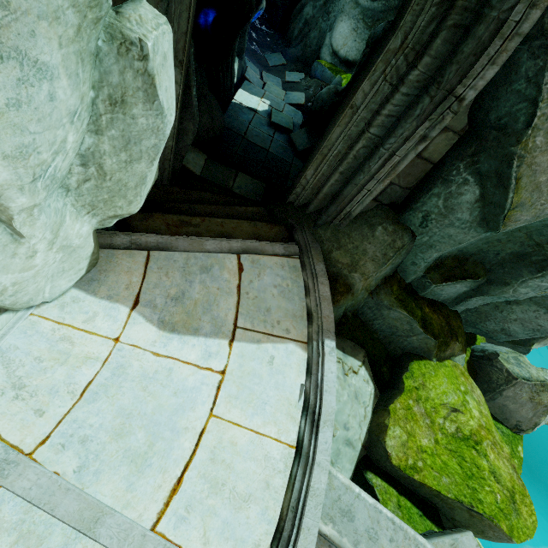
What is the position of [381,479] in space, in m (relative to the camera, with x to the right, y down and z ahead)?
(1.90, 3.64, 4.84)

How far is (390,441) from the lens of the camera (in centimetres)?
493

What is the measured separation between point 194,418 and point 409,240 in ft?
14.3

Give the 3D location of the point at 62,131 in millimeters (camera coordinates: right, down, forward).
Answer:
(-1379, -928, 1783)

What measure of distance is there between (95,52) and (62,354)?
3.04m

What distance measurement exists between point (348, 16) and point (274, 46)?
3.49 metres

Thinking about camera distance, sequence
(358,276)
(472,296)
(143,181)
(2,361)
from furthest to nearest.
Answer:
(472,296)
(358,276)
(2,361)
(143,181)

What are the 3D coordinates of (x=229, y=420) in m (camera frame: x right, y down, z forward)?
(-0.57, 1.90, 3.55)

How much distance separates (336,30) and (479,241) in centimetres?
1003

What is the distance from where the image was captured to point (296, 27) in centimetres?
1141

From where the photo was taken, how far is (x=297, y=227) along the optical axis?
5.67m

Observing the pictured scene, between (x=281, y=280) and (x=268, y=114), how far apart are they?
6.96m

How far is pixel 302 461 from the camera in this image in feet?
11.8

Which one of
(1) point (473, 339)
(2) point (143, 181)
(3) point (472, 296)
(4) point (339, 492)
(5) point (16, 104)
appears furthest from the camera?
(1) point (473, 339)

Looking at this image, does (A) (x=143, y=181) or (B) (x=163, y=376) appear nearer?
(A) (x=143, y=181)

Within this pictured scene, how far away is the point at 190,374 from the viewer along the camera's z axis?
3.62 meters

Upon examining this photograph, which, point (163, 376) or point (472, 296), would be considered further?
point (472, 296)

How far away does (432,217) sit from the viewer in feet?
14.4

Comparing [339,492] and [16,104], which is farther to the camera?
[339,492]

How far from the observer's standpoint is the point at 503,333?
6.85 meters

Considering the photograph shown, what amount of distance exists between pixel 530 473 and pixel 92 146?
81.4 ft

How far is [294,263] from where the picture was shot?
527cm

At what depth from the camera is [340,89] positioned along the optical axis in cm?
834
